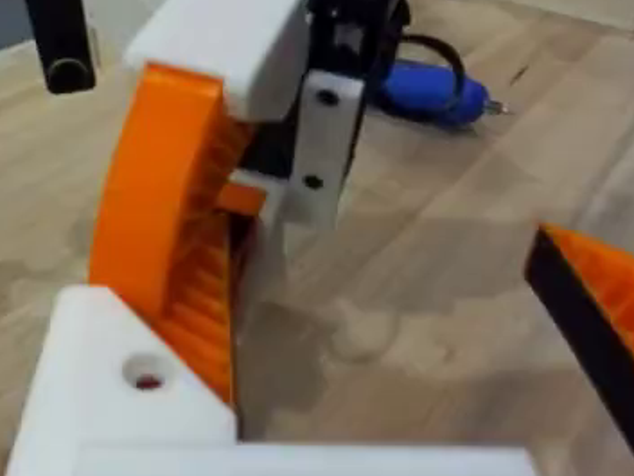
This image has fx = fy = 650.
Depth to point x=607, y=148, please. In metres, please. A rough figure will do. 0.58 metres.
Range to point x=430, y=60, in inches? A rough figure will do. 27 inches.
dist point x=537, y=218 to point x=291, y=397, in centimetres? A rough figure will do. 24 centimetres.
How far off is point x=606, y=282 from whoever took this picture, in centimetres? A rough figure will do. 16 centimetres.
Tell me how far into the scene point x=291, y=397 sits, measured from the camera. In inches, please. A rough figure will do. 14 inches.
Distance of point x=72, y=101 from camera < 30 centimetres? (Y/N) N.
